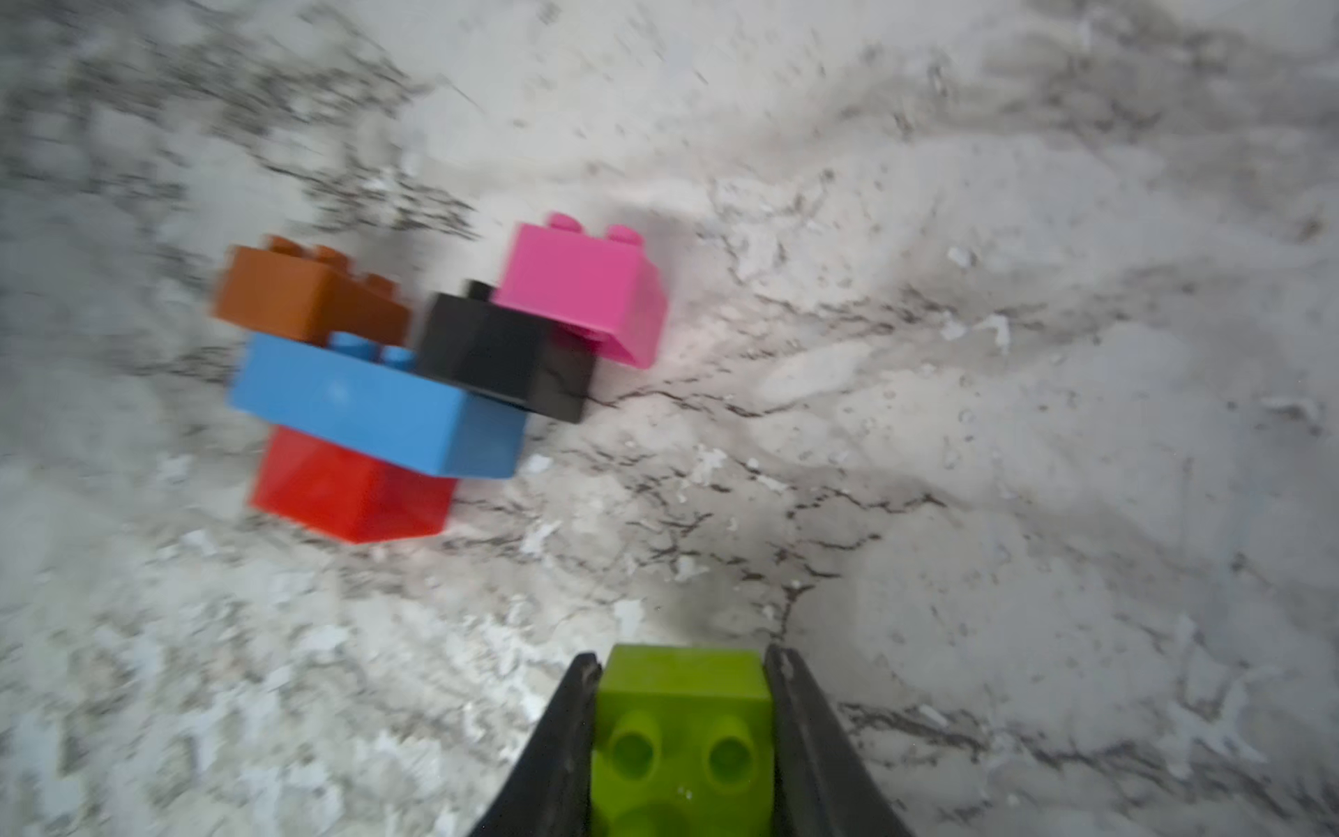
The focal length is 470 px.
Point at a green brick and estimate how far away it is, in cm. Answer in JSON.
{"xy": [681, 759], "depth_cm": 7.3}
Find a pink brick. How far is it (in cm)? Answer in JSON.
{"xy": [579, 280], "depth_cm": 10.5}
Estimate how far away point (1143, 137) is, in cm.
11.7
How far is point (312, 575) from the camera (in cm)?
14.1
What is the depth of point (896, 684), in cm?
11.0
